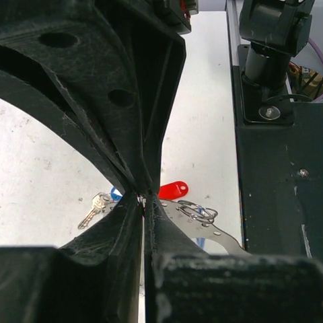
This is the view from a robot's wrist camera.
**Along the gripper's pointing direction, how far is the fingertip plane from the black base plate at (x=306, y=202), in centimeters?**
Approx. 10.2 cm

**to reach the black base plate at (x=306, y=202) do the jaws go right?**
Yes

